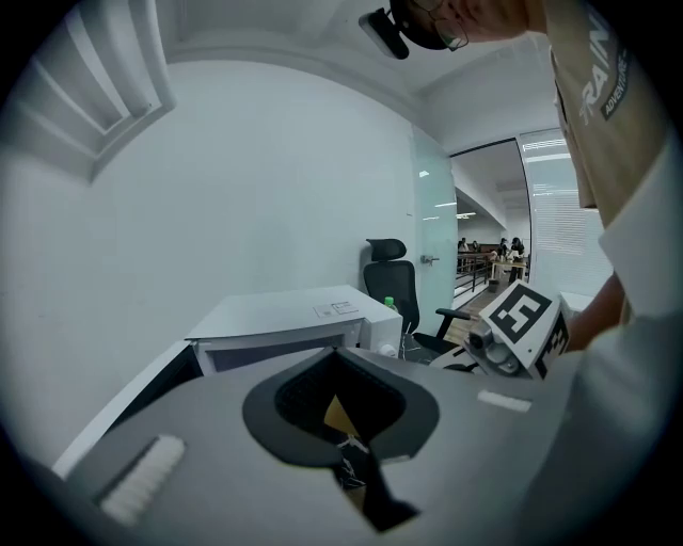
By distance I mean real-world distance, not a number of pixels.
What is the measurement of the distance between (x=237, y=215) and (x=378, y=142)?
123.1 centimetres

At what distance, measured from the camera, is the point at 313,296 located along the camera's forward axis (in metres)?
0.463

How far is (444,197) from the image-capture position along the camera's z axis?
1579 millimetres

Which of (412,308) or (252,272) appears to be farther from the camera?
(412,308)

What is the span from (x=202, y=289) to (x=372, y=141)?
157.6cm

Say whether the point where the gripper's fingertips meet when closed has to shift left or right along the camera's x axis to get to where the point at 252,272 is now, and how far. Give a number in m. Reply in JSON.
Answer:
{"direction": "left", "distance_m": 0.493}

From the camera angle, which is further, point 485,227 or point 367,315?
point 485,227

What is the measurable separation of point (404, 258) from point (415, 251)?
172 millimetres

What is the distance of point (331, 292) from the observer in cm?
50.5

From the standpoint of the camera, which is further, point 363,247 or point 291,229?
point 363,247

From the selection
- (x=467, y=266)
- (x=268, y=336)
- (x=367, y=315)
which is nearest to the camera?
(x=268, y=336)

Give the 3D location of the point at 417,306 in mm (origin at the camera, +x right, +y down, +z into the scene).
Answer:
(595, 277, 1175)

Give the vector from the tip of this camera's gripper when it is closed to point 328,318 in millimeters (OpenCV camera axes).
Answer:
(-36, 43, 212)

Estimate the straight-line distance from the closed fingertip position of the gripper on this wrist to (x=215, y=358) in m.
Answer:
0.344

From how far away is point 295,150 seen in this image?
0.828m

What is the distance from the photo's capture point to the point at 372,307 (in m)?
0.374

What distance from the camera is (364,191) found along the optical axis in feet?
3.637

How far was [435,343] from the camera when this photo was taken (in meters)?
0.981

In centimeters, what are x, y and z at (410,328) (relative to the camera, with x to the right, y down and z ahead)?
(51.9, 43.8, 112.6)

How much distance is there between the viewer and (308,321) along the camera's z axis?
30.6cm

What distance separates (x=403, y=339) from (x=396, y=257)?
0.640 m

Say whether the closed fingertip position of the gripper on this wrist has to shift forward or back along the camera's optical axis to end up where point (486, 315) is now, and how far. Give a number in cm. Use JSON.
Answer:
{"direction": "forward", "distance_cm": 2.8}

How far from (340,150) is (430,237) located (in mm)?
1160

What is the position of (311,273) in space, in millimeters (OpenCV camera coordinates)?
(-189, 14, 982)

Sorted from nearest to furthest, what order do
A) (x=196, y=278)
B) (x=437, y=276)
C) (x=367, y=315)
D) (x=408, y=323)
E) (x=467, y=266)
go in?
(x=367, y=315), (x=196, y=278), (x=408, y=323), (x=437, y=276), (x=467, y=266)

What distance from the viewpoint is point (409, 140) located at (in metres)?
1.310

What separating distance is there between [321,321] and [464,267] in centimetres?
438.0
